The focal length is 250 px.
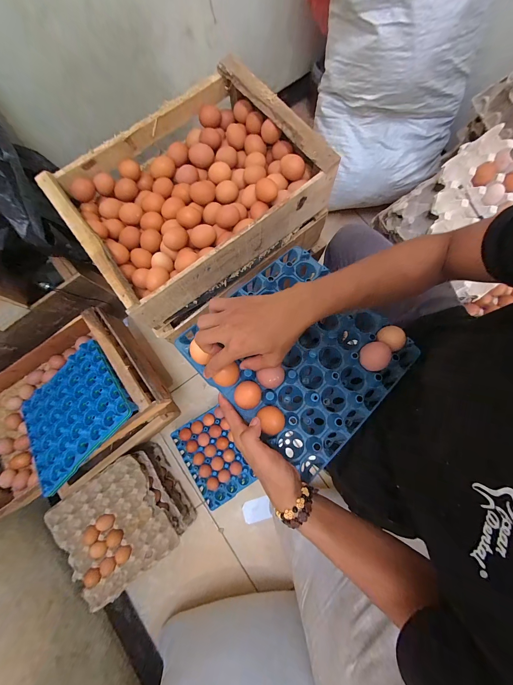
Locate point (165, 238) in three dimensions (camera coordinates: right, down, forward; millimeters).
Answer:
(-180, -206, 505)

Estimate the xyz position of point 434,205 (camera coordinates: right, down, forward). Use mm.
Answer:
(421, -325, 601)

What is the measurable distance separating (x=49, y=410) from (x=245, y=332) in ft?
2.32

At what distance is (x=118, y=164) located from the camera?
56.4cm

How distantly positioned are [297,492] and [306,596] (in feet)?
1.93

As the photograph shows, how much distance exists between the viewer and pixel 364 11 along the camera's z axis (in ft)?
2.05

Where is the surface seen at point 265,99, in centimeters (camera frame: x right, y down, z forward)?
(1.8, -49.7, 52.1)

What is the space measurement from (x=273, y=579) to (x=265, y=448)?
88.0cm

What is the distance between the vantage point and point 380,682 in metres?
0.43

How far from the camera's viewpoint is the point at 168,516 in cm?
76.2

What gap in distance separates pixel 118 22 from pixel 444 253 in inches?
40.65

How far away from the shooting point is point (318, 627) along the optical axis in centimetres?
57.3

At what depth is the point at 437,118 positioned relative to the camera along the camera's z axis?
0.84m

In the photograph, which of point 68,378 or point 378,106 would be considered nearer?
point 68,378

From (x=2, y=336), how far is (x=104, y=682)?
0.98 m

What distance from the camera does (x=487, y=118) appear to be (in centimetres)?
61.5

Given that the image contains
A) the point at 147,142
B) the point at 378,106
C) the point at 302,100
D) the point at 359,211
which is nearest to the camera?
the point at 147,142

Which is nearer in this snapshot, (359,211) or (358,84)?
(358,84)

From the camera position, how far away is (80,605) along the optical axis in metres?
0.73

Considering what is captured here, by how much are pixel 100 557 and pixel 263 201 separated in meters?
1.03

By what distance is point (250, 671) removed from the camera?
0.62 meters

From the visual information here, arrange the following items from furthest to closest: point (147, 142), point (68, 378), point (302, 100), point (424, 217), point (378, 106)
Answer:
point (302, 100) → point (378, 106) → point (68, 378) → point (424, 217) → point (147, 142)
